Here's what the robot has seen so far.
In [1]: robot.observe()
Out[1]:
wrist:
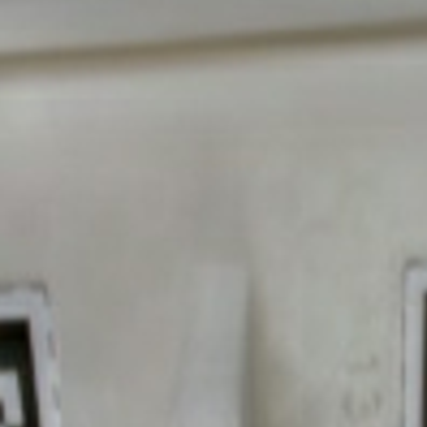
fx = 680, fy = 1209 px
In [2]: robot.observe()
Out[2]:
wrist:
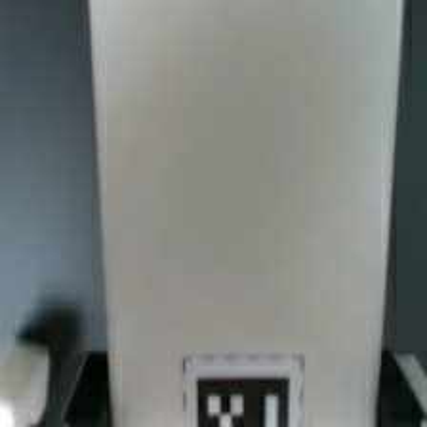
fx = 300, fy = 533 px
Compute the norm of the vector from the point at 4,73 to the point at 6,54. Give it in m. 0.005m
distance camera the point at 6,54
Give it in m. 0.149m
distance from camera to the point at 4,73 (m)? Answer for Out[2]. 0.150m
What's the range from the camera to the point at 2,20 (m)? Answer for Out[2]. 0.147m
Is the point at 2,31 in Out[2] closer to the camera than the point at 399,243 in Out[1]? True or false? False
